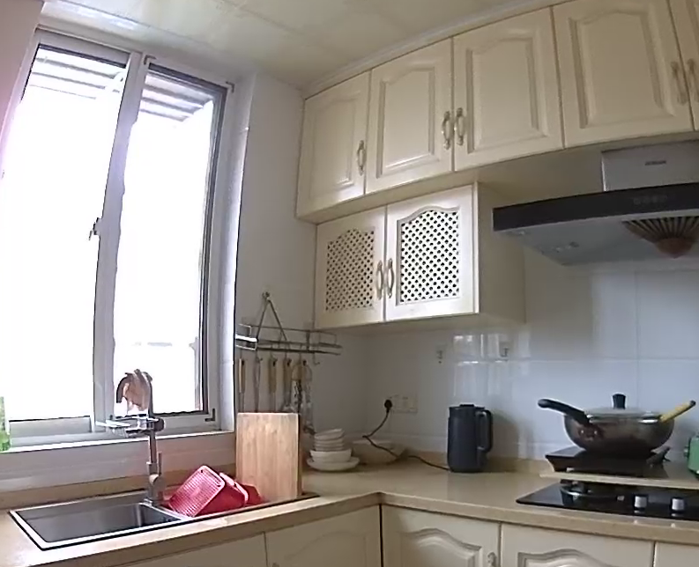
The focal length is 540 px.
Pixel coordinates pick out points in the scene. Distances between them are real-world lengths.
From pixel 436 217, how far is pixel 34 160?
1.539m

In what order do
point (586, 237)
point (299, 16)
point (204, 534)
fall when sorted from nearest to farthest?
point (204, 534)
point (586, 237)
point (299, 16)

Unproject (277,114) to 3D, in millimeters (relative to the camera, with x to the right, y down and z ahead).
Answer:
(-343, -779, 2486)

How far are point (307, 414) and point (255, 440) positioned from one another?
1.624 ft

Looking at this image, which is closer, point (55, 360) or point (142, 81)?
point (55, 360)

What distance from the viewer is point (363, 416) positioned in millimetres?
2553

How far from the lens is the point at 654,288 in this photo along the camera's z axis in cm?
180.9

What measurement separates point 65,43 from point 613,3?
2042mm

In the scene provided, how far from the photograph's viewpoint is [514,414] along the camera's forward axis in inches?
81.81

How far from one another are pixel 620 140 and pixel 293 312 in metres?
1.444

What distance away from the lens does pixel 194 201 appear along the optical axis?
7.595ft

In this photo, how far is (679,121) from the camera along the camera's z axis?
4.688 feet

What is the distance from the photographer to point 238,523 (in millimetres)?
1341

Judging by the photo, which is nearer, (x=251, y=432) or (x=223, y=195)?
(x=251, y=432)

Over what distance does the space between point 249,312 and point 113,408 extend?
658 mm

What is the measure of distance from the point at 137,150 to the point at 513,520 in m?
1.955

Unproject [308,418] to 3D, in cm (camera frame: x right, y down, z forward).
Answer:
(-17.6, 56.2, 232.5)

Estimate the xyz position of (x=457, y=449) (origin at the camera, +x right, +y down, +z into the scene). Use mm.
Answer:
(406, 629, 2046)

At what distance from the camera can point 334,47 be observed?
2302 mm

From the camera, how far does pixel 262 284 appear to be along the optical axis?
228.4 cm

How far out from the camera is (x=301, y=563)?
148.1cm

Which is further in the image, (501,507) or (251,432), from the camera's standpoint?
(251,432)

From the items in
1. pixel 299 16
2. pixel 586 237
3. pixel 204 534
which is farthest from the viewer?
pixel 299 16
